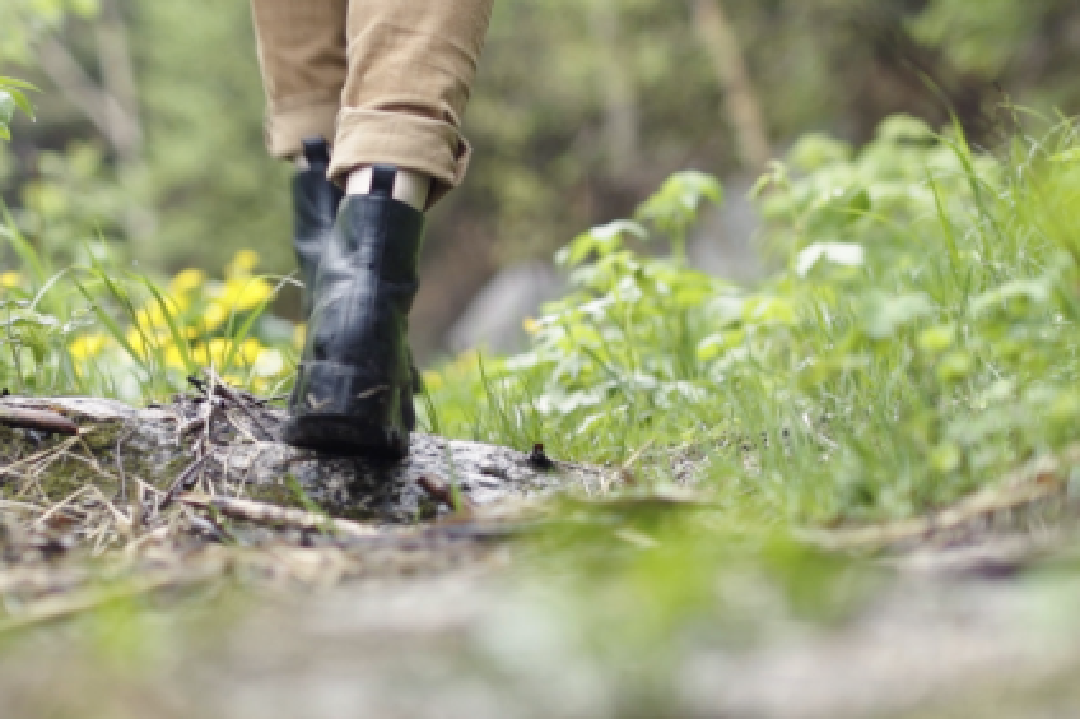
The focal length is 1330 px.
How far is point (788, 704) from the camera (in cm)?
42.2
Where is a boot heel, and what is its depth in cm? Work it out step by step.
Location: (345, 411)
Edges: (294, 406), (406, 434)
Size in pixels = sqrt((406 - 294)^2 + (434 - 406)^2) = 115 px
Physical size ≈ 7.1 cm
Depth = focal length * physical size / size in pixels = 1330 * 7.1 / 115 = 82.1 cm
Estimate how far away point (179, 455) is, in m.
0.86
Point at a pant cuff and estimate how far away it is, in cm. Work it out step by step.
Location: (401, 146)
Edges: (334, 136), (469, 159)
Size in pixels = sqrt((469 - 334)^2 + (159 - 136)^2) = 137 px
Physical size ≈ 8.8 cm
Depth = focal length * physical size / size in pixels = 1330 * 8.8 / 137 = 85.4 cm
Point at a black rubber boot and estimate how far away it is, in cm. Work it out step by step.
Location: (360, 332)
Edges: (345, 455), (385, 167)
Size in pixels = sqrt((385 - 345)^2 + (455 - 167)^2) = 291 px
Physical size ≈ 18.1 cm
Depth = focal length * physical size / size in pixels = 1330 * 18.1 / 291 = 82.7 cm
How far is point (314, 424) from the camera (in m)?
0.81
